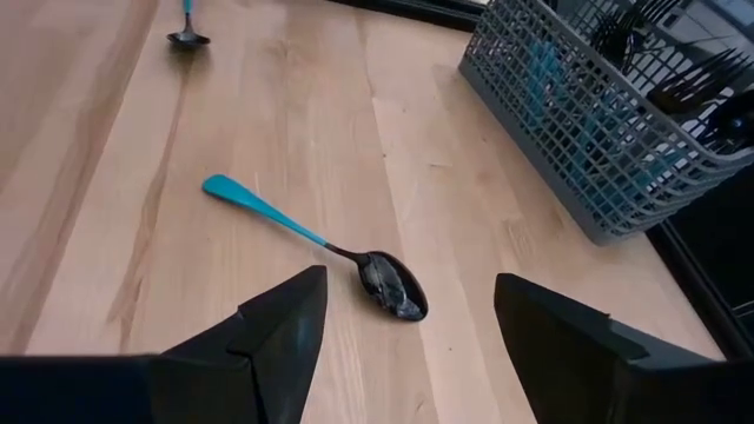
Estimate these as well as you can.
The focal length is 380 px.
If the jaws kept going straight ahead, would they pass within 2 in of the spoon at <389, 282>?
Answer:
nope
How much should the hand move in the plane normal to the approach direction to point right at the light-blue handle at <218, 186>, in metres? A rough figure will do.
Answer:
0.14 m to the left / 0.03 m down
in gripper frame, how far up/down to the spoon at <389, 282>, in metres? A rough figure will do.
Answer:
0.09 m down
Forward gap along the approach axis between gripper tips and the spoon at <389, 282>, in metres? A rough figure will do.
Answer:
about 0.15 m
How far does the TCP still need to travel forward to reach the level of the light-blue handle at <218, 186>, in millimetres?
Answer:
about 188 mm
